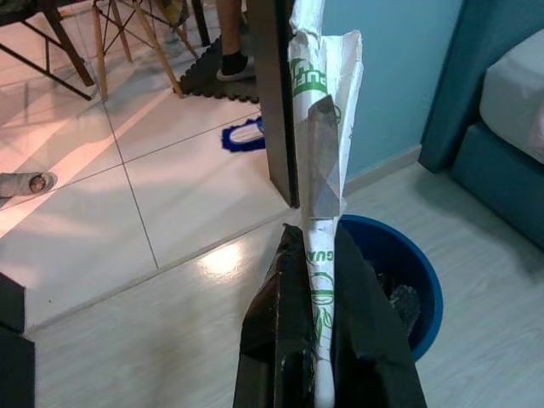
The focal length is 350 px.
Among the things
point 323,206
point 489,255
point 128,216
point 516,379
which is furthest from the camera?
point 128,216

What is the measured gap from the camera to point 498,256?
2.911 ft

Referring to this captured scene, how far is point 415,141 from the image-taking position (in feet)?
3.42

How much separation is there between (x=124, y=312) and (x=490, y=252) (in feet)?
3.10

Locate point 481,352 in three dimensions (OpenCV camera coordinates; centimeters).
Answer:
(44.9, 32.3, 75.4)

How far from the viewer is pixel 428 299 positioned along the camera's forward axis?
57.3 centimetres

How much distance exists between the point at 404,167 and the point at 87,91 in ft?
4.40

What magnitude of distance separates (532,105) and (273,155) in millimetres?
600

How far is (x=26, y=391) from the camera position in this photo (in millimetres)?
767

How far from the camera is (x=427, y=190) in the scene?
103.0 centimetres

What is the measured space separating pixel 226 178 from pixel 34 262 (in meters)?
0.59

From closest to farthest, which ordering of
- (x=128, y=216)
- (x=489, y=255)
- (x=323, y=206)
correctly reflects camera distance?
(x=323, y=206), (x=489, y=255), (x=128, y=216)

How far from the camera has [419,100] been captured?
0.91 meters

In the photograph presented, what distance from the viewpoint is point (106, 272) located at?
3.087 feet

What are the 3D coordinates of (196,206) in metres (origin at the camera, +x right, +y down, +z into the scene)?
(-0.237, 0.007, 1.061)

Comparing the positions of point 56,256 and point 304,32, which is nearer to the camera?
point 304,32

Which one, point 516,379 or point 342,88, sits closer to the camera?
point 342,88

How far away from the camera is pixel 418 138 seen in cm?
103.6

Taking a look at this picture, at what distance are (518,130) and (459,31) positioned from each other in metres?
0.26

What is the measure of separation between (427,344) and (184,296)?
0.58 m

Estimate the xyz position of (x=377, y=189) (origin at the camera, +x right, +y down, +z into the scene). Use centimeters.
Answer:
(31.0, -4.4, 104.8)

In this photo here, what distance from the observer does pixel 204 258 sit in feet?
3.10
